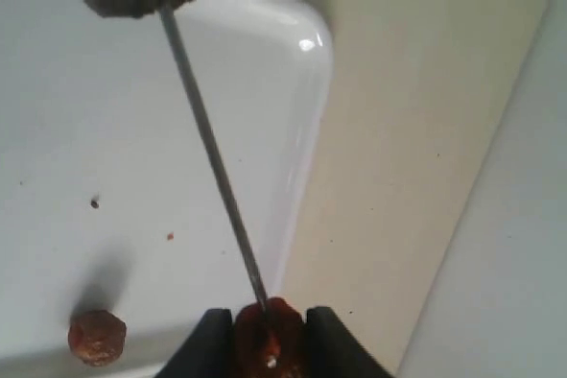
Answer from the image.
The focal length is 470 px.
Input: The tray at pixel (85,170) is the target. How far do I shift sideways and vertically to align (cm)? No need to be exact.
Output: Left by 7 cm; up by 2 cm.
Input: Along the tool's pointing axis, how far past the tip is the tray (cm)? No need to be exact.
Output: ~9 cm.
